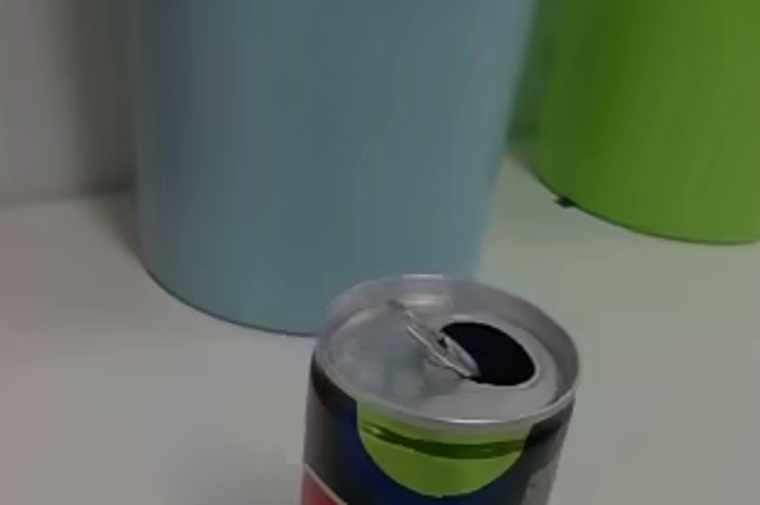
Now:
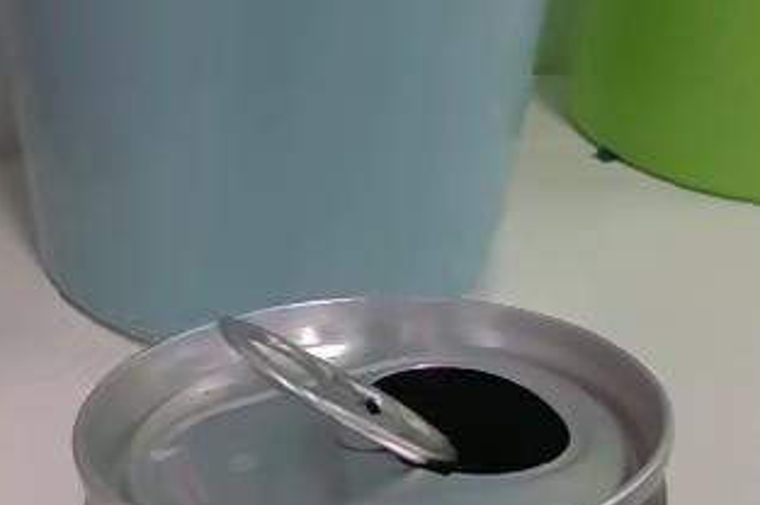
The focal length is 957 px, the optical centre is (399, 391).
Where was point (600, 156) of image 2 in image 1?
[561, 203]
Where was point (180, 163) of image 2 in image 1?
[262, 190]
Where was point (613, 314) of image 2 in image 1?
[562, 312]
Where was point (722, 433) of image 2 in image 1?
[634, 390]
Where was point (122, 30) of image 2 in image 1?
[231, 101]
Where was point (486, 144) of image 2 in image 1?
[470, 184]
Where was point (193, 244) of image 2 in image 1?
[266, 246]
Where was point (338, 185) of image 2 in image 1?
[368, 207]
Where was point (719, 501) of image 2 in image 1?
[627, 430]
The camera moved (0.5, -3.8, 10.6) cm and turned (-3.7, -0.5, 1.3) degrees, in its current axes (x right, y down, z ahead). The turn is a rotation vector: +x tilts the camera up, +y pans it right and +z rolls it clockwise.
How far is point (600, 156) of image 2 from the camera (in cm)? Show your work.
Match in image 1: (561, 203)
Lens distortion: small
Corrected for the turn = (561, 203) rotated by (3.7, 0.5, -1.3) degrees = (567, 134)
Parallax in x = 567 − 600 = -33 px
Pixels from centre = 567 − 399 = 168 px
Depth = (focal length × move right − pixels from centre × move ahead) ÷ parallax = (957 × 0.5 − 168 × 10.6) ÷ (-33) = (478.5 − 1780.8) ÷ (-33) = -1302.3 ÷ (-33) = 39.5 cm
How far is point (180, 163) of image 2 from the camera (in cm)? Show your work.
Match in image 1: (262, 190)
Lens distortion: small
Corrected for the turn = (262, 190) rotated by (3.7, 0.5, -1.3) degrees = (263, 128)
Parallax in x = 263 − 180 = 83 px
Pixels from centre = 263 − 399 = -136 px
Depth = (focal length × move right − pixels from centre × move ahead) ÷ parallax = (957 × 0.5 − (-136) × 10.6) ÷ 83 = (478.5 − (-1441.6)) ÷ 83 = 1920.1 ÷ 83 = 23.1 cm
